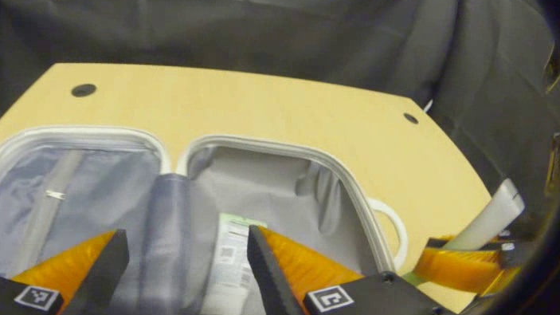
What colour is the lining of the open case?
The lining is grey.
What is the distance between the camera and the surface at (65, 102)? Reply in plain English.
The camera is 36.8 cm from the surface at (65, 102).
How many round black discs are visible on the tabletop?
Two discs
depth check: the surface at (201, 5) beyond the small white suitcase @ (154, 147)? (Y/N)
Y
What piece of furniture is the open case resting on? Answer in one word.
Table
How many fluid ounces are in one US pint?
16 fluid ounces
